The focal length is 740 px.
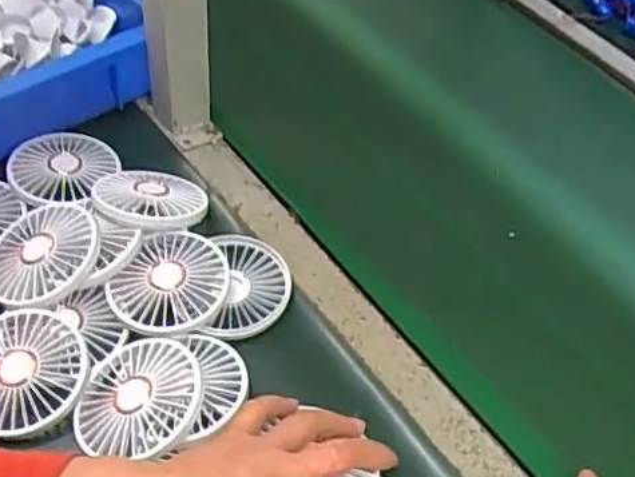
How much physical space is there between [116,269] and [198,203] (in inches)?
3.44

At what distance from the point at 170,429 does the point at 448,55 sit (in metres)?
0.83

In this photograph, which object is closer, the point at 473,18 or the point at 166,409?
the point at 166,409

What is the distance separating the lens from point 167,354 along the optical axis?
493 mm

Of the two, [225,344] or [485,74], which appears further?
[485,74]

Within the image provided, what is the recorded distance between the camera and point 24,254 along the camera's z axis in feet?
1.74

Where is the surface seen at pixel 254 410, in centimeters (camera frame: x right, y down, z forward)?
(-3.9, 10.7, 45.7)

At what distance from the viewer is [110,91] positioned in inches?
25.36

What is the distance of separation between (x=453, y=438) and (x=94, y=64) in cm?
41.3

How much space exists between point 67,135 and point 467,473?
16.36 inches

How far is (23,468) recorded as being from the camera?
15.21 inches

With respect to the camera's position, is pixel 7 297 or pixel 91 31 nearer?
pixel 7 297

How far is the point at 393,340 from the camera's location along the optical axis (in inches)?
21.71

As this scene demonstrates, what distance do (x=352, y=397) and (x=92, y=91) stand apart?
0.34 m

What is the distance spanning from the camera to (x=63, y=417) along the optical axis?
0.48 metres

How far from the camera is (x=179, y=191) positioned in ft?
1.96

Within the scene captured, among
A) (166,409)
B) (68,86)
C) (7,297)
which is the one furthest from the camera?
(68,86)

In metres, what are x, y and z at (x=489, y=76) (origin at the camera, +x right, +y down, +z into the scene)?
(0.244, -0.229, 1.063)

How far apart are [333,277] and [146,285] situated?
5.71 inches

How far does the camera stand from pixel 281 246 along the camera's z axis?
1.936 ft

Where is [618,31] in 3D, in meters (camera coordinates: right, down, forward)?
(0.340, -0.234, 0.851)

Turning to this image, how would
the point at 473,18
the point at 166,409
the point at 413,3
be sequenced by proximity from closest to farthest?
the point at 166,409 < the point at 473,18 < the point at 413,3

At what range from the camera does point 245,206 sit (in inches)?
24.29
